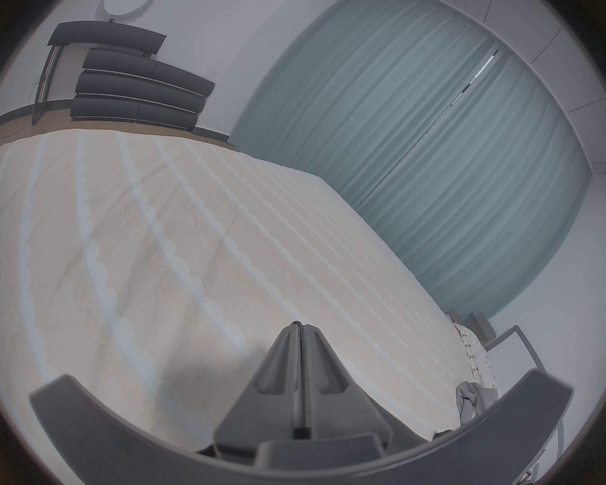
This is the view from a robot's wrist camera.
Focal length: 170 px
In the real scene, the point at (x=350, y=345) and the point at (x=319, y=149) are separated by 1491 millimeters, point to point.
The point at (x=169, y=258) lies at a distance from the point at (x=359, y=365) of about 274 millimeters.
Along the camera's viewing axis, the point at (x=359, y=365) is 201 millimeters out.
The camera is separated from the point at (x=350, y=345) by 220 millimeters.
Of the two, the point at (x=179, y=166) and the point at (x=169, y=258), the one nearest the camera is the point at (x=169, y=258).
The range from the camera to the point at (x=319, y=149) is 1359 millimeters.
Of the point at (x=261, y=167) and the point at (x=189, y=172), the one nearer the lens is the point at (x=189, y=172).
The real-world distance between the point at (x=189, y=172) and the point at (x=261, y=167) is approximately 288 millimeters.
